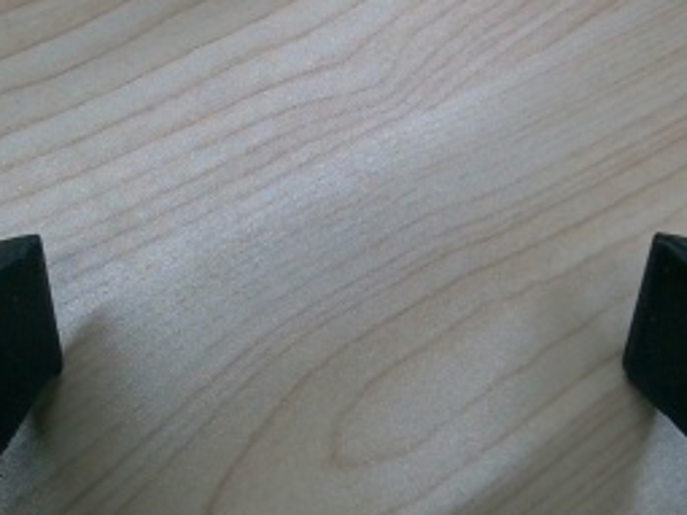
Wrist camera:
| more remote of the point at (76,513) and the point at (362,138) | point at (362,138) |
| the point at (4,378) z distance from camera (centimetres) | 6.8 |
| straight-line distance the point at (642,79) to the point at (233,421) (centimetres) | 10.5 |
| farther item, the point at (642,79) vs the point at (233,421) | point at (642,79) |
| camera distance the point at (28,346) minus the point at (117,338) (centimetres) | -2.1 |
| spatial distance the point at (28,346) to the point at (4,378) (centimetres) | 0.7 |
